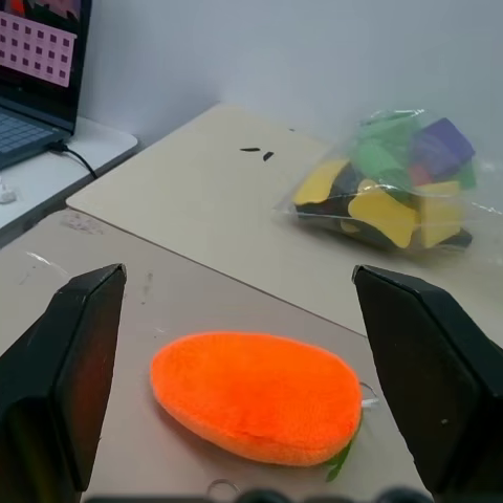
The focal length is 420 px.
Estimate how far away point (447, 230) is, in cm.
36.5
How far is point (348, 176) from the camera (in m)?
0.360
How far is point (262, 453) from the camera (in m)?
0.165
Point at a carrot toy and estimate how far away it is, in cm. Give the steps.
Position in the image: (259, 396)
Endpoints: (149, 370), (359, 421)
Span in pixels = sqrt((359 - 149)^2 + (421 - 370)^2) = 216 px
Real span ≈ 9.6 cm
Distance from the camera = focal length * real span / span in pixels = 420 * 9.6 / 216 = 18.7 cm
